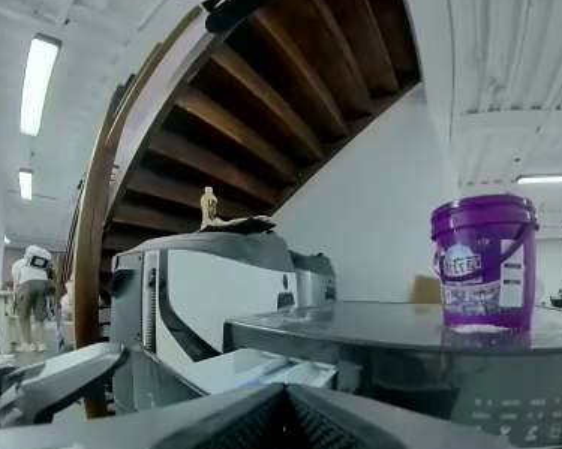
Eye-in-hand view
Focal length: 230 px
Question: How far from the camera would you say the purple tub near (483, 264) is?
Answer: 0.23 m

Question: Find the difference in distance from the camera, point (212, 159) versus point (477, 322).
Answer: 1.27 m

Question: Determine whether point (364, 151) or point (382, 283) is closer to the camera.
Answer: Point (382, 283)

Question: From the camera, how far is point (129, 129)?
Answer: 1.43 m

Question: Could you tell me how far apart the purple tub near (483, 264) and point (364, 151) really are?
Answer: 1.71 m

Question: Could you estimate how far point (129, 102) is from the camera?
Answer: 1.24 m

